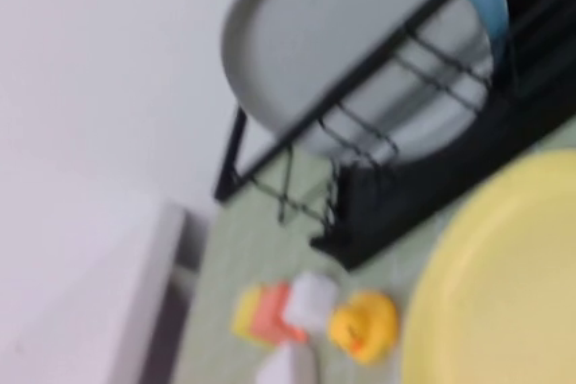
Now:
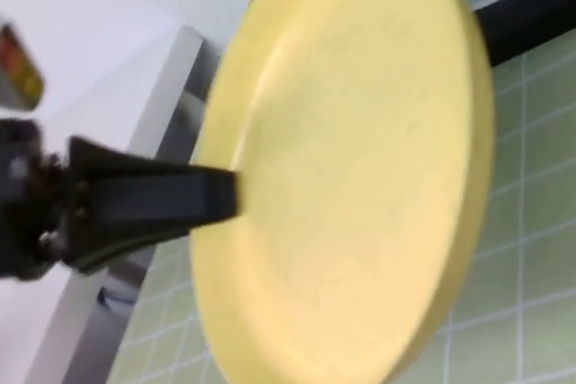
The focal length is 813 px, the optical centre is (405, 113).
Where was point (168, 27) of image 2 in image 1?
[149, 208]
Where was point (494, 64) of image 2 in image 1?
[459, 199]
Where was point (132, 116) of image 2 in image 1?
[123, 304]
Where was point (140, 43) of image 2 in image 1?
[124, 229]
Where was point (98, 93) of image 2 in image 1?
[89, 285]
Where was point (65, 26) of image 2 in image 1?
[48, 225]
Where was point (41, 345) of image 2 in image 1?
out of view
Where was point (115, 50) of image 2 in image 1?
[100, 240]
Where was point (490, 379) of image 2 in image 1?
out of view
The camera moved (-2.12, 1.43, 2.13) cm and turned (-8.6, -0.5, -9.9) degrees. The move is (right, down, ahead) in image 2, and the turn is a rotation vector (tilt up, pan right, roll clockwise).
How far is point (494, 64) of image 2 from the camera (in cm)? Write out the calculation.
Match in image 1: (459, 199)
Lens distortion: small
Corrected for the turn = (459, 199) rotated by (8.6, 0.5, 9.9) degrees = (461, 86)
Shift in x = 461 - 494 = -33 px
Pixels from centre = 461 - 405 = 56 px
Depth = (focal length · move right - pixels from centre · move ahead) / shift = (813 · (-2.12) - 56 · 2.13) / (-33) = (-1723.56 - 119.28) / (-33) = -1842.84 / (-33) = 55.8 cm
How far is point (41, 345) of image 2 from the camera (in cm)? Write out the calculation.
Match in image 1: out of view, so can't triangulate
Depth by eye ≈ 77.3 cm
